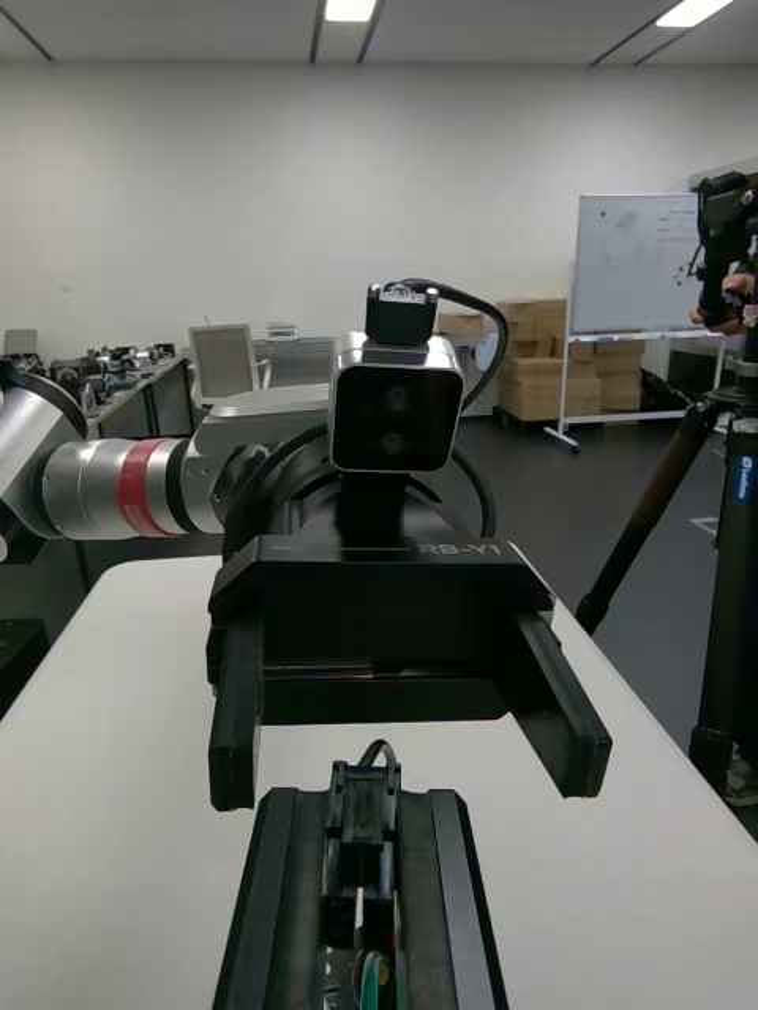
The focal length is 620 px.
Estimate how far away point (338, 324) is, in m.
4.824
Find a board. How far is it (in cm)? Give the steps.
Location: (627, 264)
Edge pixels: (633, 196), (636, 331)
Span in pixels = sqrt((636 - 633)^2 + (331 - 196)^2) = 135 px
Actual span ≈ 84.7 cm
Depth = focal length * actual span / span in pixels = 620 * 84.7 / 135 = 389.0 cm
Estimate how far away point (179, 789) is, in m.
0.591
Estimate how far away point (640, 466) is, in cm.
403.7
